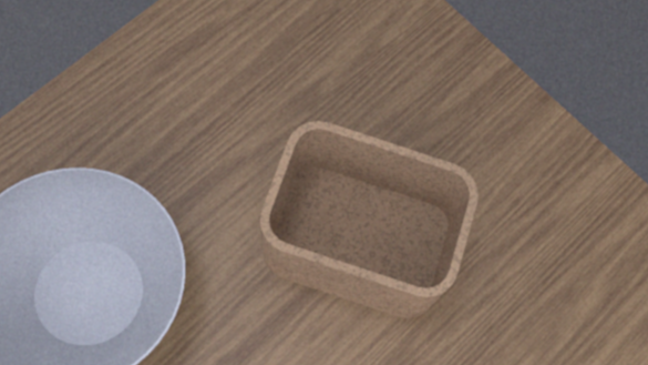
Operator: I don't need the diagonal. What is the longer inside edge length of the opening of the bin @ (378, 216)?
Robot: 3.5 in
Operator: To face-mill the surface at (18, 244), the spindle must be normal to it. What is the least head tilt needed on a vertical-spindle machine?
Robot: 52°
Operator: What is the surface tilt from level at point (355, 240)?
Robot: 0°
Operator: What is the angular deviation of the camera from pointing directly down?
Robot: 20°
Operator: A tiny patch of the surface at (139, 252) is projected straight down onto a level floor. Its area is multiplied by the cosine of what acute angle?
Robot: 46°
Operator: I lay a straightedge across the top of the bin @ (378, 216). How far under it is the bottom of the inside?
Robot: 2.1 in
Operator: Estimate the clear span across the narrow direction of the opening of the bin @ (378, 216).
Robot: 2.4 in
